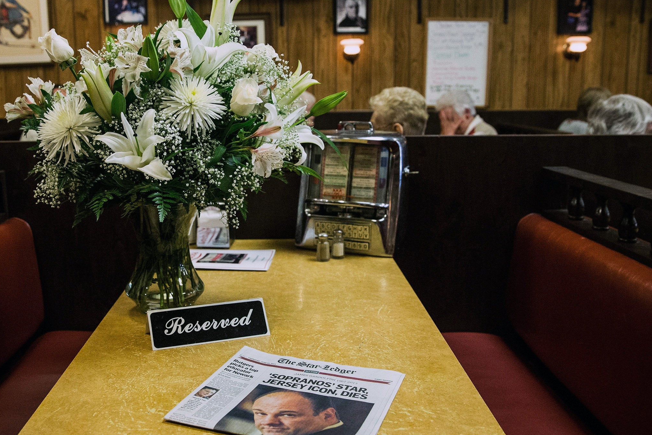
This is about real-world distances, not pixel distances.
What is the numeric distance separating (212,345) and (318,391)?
0.26 meters

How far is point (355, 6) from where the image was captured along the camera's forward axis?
5042 millimetres

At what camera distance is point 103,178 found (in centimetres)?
109

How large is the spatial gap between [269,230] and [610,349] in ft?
3.36

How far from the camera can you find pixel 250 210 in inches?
76.3

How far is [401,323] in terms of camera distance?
123cm

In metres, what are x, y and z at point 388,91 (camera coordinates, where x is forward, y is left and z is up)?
(2.83, -0.28, 0.58)

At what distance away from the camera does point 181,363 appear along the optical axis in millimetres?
1036

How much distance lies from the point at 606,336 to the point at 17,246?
5.21 feet

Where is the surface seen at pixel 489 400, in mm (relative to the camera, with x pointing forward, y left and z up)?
(1492, -384, -434)

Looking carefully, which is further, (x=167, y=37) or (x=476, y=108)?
(x=476, y=108)

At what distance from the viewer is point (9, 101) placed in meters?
4.98

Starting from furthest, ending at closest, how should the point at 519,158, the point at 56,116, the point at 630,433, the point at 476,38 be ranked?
the point at 476,38 > the point at 519,158 > the point at 630,433 > the point at 56,116

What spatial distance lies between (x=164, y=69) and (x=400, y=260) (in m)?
1.26

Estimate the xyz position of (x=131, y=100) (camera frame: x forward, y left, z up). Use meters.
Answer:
(1.08, 0.36, 0.21)

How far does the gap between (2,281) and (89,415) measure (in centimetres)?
94

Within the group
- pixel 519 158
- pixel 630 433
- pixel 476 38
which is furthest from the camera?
pixel 476 38

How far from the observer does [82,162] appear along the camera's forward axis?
3.58ft

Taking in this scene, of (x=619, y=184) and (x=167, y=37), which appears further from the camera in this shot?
(x=619, y=184)

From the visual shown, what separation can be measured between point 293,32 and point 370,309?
4.17 metres

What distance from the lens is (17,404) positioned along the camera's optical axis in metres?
1.41

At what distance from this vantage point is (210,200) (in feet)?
3.80

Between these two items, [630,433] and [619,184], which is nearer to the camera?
[630,433]
